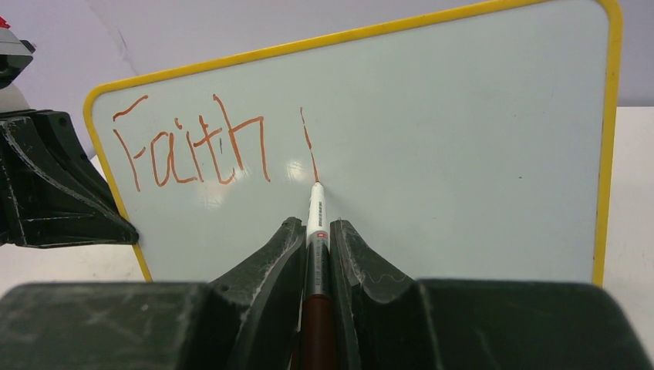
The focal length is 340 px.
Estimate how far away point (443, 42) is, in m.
0.19
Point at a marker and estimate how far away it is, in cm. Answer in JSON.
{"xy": [318, 334], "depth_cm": 8.9}
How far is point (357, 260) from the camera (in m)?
0.09
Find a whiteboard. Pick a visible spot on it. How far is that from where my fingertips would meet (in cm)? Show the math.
Where the fingertips would meet: pixel (317, 225), depth: about 14.9 cm
Whiteboard: pixel (450, 103), depth: about 20.0 cm
Ahead = object depth - fingertip depth = 20.0 - 14.9 = 5.1 cm
Right of the fingertips: about 7.9 cm
Down from the fingertips: about -6.7 cm
Straight-line distance = sqrt(ahead^2 + right^2 + down^2) = sqrt(5.1^2 + 7.9^2 + (-6.7)^2) = 11.5 cm
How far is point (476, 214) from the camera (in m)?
0.21
